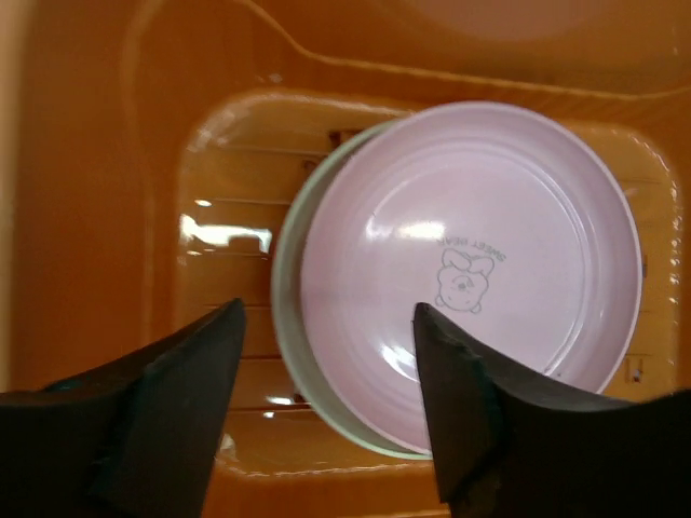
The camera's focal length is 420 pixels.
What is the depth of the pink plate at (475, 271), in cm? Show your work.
True span ≈ 18.4 cm
Opposite edges: (305, 323), (629, 209)
Span in the image = √((629 − 305)² + (323 − 209)²) = 343 px
Distance = focal length × true span ÷ span in the image = 420 × 18.4 ÷ 343 = 22.5 cm
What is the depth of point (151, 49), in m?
0.154
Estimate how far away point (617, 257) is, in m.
0.230
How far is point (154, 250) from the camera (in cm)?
21.4
